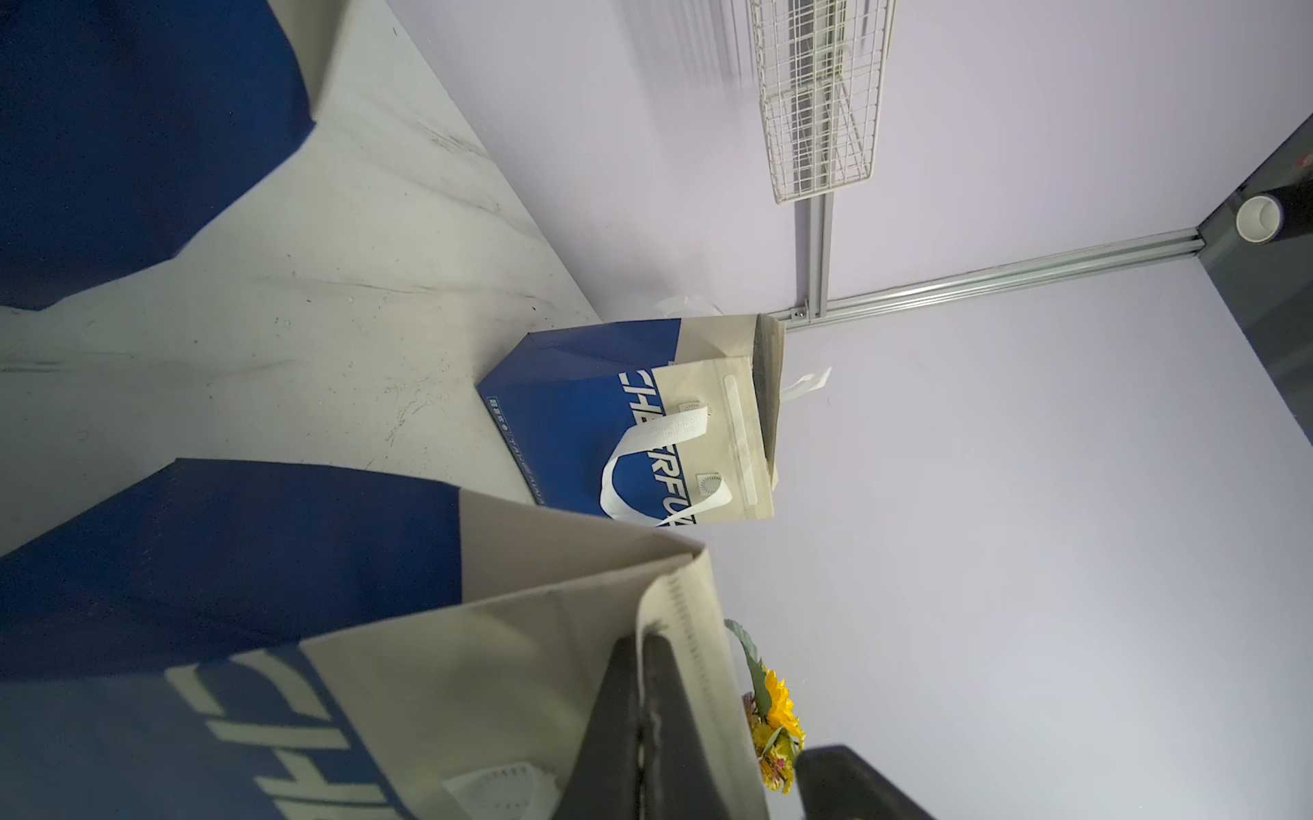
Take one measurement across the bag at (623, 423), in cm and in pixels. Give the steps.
Physical span ~ 28.0 cm
Edges: (501, 430), (777, 415)
Span in pixels = sqrt((777 - 501)**2 + (430 - 415)**2) = 276 px
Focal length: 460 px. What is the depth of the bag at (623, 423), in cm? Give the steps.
Distance = focal length * physical span / span in pixels = 460 * 28.0 / 276 = 46.7 cm
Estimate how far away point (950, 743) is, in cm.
61.2
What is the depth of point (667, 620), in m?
0.090
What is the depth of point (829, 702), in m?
0.667
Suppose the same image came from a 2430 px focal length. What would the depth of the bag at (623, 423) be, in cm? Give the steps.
Distance = focal length * physical span / span in pixels = 2430 * 28.0 / 276 = 246.5 cm
